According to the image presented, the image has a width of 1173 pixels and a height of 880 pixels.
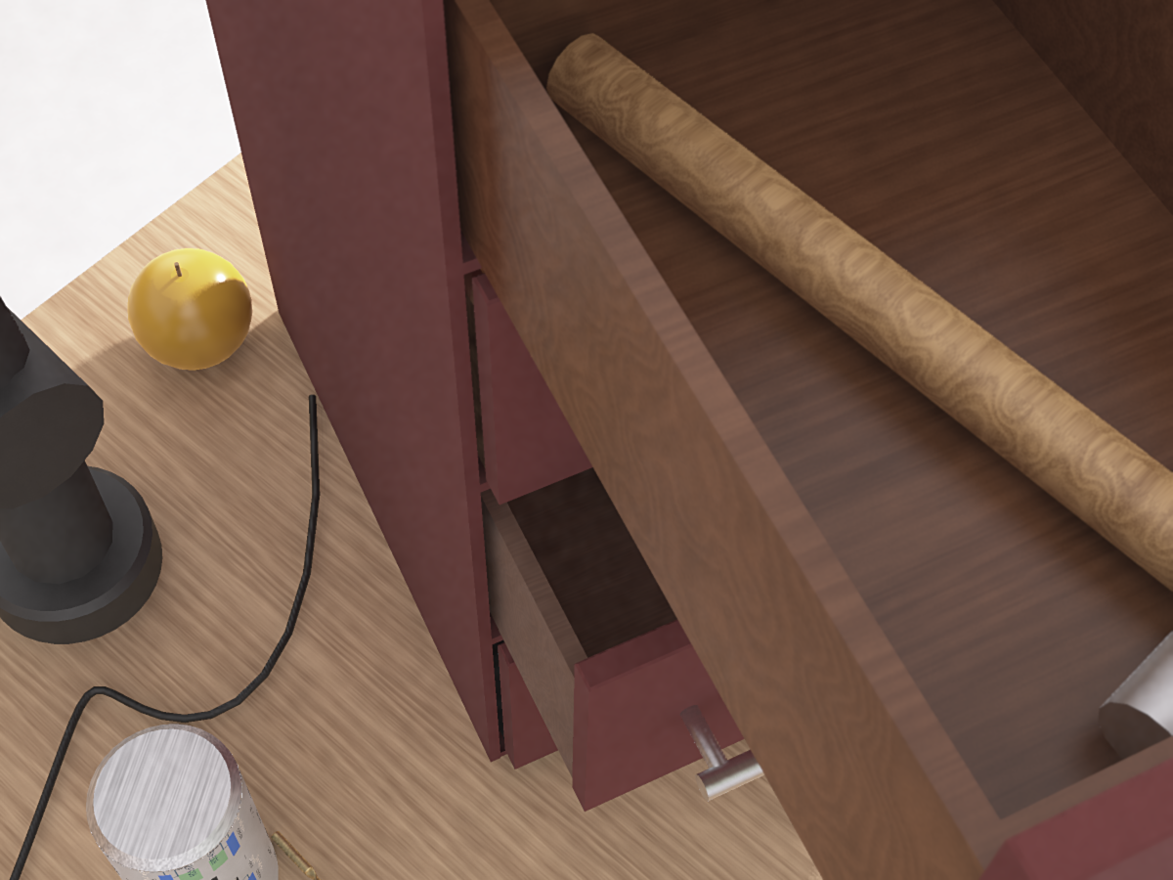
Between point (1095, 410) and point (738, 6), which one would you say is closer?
point (1095, 410)

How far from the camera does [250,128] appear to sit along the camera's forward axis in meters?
0.821

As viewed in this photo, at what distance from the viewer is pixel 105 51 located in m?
2.346

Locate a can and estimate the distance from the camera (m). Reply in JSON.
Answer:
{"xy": [177, 810], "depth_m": 0.725}

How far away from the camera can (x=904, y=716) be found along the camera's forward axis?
336mm

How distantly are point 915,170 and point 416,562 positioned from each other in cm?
38.6

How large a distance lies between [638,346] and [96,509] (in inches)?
20.88

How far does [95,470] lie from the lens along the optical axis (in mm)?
913

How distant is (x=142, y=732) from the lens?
745 millimetres

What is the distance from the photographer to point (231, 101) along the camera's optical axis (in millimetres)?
852

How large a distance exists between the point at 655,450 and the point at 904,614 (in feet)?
0.295

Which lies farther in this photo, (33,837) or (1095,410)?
(33,837)

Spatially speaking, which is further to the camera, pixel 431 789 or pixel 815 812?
pixel 431 789

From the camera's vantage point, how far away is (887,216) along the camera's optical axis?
0.531 meters

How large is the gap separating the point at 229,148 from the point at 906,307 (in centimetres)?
189.5

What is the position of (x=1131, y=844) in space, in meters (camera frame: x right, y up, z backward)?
(0.095, -0.071, -0.299)

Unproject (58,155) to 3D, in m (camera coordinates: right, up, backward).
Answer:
(-0.694, 0.373, -2.246)

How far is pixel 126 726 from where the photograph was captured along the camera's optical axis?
0.874 m
